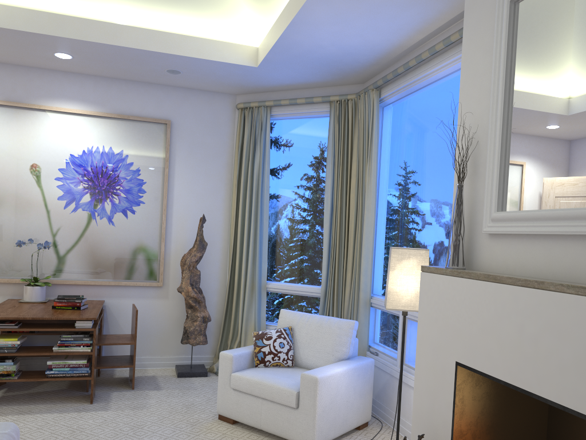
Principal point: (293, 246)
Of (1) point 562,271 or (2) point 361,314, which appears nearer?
(1) point 562,271

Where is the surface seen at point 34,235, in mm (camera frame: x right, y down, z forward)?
(-2132, -95, 4182)

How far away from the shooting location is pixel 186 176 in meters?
4.53

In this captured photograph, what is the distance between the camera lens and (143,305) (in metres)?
4.46

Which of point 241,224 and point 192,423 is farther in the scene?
point 241,224

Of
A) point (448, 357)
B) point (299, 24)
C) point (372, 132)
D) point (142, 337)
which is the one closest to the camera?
point (448, 357)

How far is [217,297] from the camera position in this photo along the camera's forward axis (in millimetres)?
4653

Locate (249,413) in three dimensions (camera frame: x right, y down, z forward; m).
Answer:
(-0.27, 1.03, 3.16)

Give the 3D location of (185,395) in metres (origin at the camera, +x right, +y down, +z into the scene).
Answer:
(-0.81, 1.11, 3.81)

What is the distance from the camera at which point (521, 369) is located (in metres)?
1.64

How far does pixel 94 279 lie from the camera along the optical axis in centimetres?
433

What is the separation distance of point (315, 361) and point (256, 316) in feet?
3.92

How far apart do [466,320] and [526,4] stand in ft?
3.83

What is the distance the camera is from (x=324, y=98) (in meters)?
4.17

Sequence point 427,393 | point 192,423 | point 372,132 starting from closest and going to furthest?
point 427,393 < point 192,423 < point 372,132

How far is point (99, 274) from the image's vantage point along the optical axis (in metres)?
4.34

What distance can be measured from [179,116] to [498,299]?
3.50 m

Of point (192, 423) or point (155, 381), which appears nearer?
point (192, 423)

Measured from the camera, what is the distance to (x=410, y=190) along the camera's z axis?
347 cm

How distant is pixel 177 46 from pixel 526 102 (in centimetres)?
267

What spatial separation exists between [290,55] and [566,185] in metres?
2.44

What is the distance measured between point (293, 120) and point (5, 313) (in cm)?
271

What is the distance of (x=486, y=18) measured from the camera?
6.71 feet
